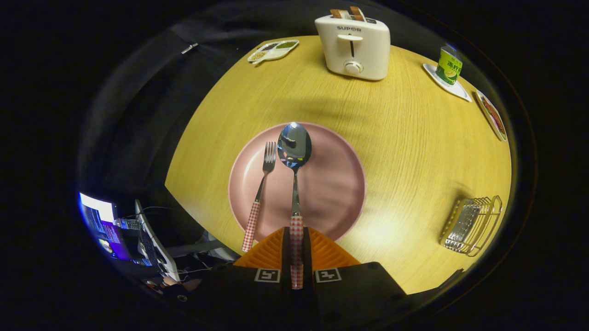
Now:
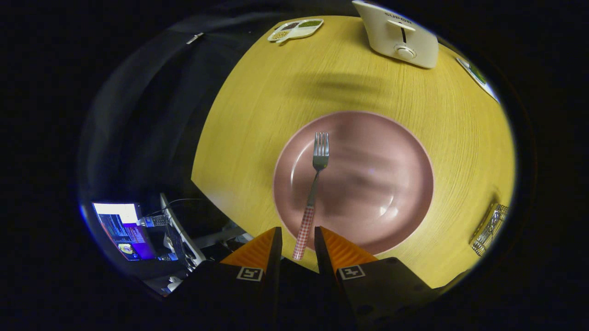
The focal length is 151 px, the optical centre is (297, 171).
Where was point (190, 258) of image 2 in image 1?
[162, 263]
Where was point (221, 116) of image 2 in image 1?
[196, 128]
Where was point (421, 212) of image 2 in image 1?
[360, 208]
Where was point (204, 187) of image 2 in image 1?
[176, 194]
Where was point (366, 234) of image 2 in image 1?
hidden
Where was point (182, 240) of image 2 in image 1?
[153, 244]
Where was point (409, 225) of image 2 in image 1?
[350, 221]
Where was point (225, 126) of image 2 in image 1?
[198, 137]
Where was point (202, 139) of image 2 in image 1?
[178, 148]
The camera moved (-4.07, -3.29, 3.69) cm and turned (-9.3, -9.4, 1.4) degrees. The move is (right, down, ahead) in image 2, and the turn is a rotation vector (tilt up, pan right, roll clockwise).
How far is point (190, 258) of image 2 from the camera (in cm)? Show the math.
Same point in image 1: (162, 263)
Lens distortion: too large to triangulate
Depth by eye ≈ 45.2 cm
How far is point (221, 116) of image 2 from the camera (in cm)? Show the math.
Same point in image 1: (196, 128)
Lens distortion: too large to triangulate
Depth by eye ≈ 32.7 cm
